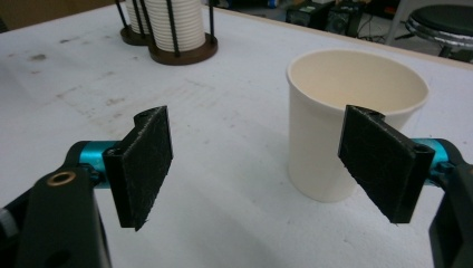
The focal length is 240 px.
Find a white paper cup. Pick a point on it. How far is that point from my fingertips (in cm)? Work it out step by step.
Where the fingertips would meet: pixel (255, 147), depth ≈ 11.2 cm
White paper cup: pixel (337, 78), depth ≈ 16.8 cm
Ahead = object depth - fingertip depth = 16.8 - 11.2 = 5.6 cm
Right of the fingertips ≈ 6.1 cm
Down from the fingertips ≈ -4.5 cm
Distance = √(ahead² + right² + down²) = √(5.6² + 6.1² + (-4.5)²) = 9.4 cm
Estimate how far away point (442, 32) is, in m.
0.78
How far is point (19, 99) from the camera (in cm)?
29.2
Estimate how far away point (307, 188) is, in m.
0.18
